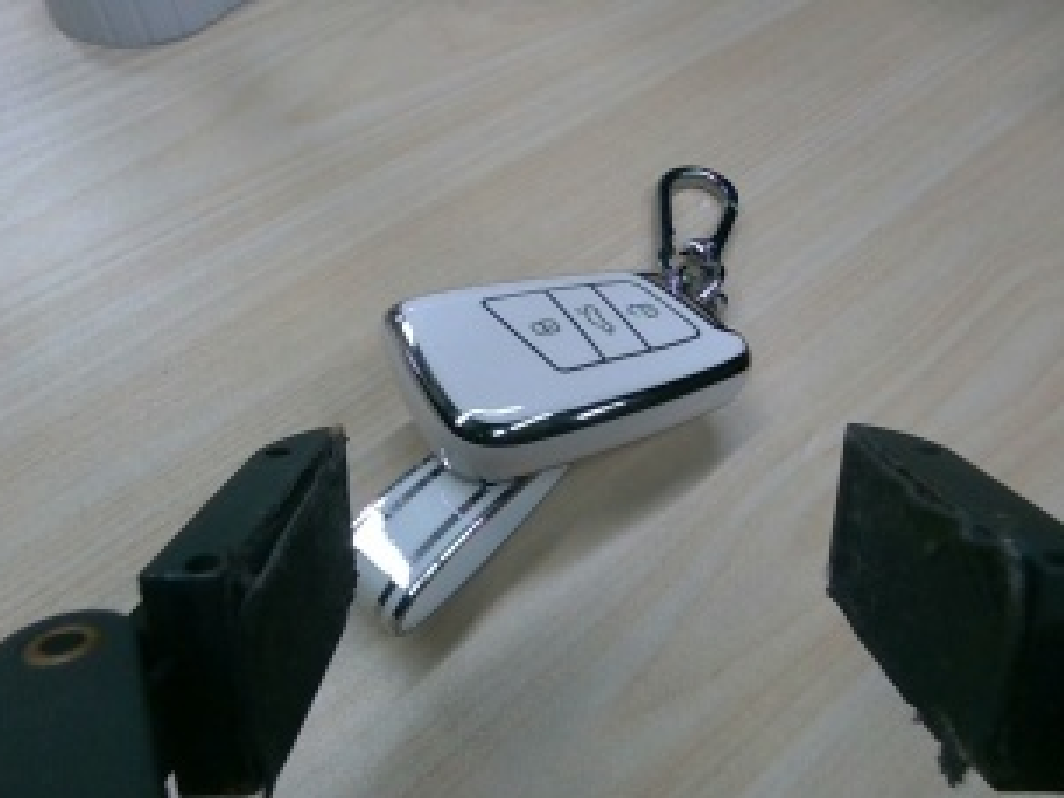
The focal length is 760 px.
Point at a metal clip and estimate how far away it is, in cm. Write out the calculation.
Pixel: (691, 271)
Opposite edges: (663, 243), (722, 243)
Span in pixels = 722 - 663 = 59 px
True span ≈ 1.5 cm
Distance = focal length × true span / span in pixels = 760 × 1.5 / 59 = 19.3 cm
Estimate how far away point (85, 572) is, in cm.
14.5
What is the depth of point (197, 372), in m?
0.171
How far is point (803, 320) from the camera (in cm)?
18.8
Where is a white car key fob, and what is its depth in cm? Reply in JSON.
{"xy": [558, 365], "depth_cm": 13.6}
